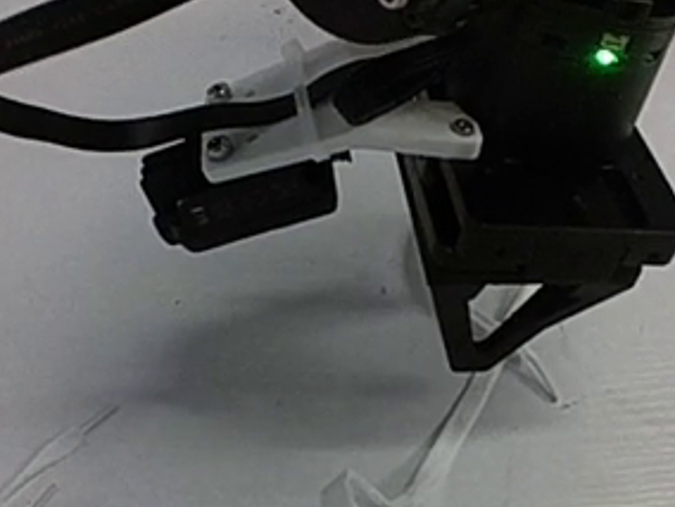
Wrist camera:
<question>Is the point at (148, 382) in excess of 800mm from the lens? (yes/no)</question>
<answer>No</answer>
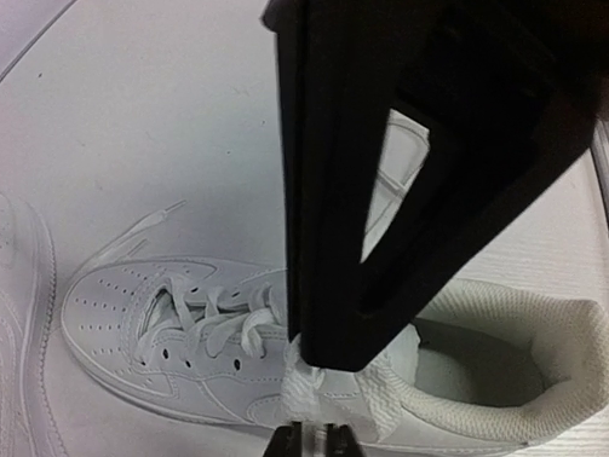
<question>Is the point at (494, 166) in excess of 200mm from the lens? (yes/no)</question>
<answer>No</answer>
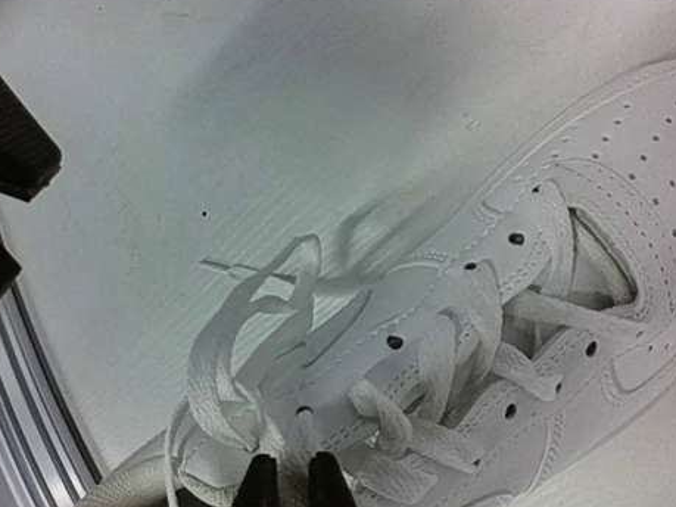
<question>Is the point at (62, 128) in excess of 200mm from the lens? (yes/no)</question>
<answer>Yes</answer>
